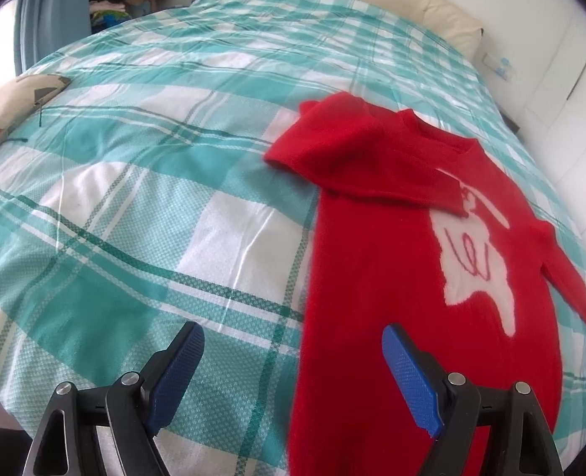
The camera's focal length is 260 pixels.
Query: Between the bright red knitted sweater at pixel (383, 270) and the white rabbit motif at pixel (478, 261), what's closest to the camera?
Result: bright red knitted sweater
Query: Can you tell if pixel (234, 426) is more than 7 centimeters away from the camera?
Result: Yes
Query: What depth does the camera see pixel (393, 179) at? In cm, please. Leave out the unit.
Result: 24.8
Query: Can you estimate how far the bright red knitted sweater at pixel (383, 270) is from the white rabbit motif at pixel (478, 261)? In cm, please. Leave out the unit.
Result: 12.4
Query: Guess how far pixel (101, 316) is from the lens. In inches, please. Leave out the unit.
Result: 4.7
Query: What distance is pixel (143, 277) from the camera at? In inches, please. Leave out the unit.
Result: 5.9
